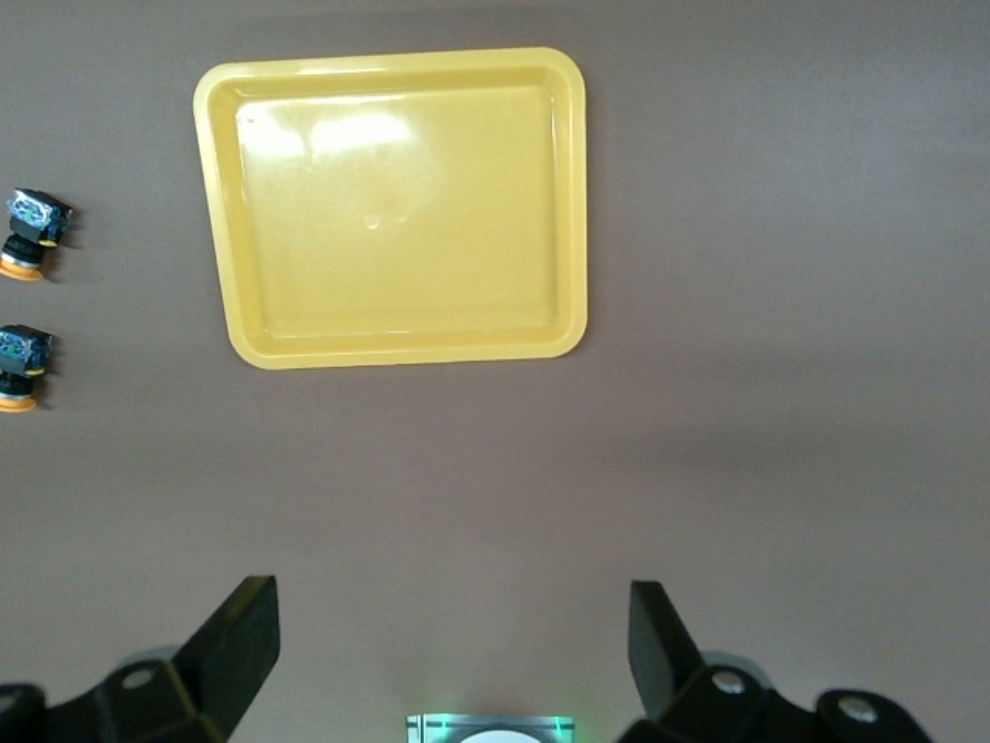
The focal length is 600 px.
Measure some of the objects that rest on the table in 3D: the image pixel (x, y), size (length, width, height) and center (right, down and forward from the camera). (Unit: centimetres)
- yellow plastic tray: [430, 206]; [33.1, 26.3, 2.7]; [-8.7, -14.0, 54.4] cm

